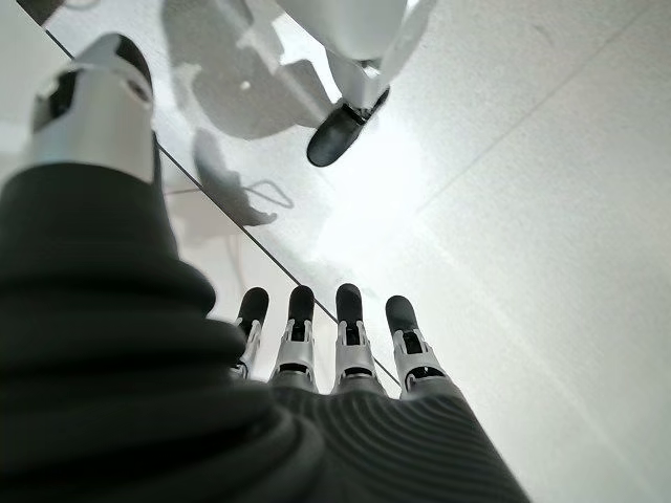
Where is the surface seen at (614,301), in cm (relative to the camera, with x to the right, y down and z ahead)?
(58.8, 13.5, 65.4)

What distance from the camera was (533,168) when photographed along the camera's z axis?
0.623 metres

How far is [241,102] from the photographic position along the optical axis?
1.953ft

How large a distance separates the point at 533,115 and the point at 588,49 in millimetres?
145

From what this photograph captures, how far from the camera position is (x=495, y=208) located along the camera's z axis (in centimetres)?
63.0

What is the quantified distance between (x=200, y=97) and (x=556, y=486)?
102.5 cm

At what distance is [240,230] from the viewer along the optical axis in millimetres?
528

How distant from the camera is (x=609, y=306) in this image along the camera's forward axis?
654 mm

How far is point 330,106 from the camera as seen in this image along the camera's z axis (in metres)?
0.599

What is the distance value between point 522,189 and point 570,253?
0.520ft

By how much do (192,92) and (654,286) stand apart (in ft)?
3.134

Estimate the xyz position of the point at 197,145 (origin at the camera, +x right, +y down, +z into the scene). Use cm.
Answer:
(-21.0, -15.8, 60.2)

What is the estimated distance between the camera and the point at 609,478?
673mm

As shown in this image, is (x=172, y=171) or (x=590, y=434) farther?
(x=590, y=434)

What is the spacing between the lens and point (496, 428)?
2.180ft

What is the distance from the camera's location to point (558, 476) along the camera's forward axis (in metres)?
0.674

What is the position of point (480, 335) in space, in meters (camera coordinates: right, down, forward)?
(0.326, 0.203, 0.648)

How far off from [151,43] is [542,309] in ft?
2.857

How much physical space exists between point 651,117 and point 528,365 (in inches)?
20.26
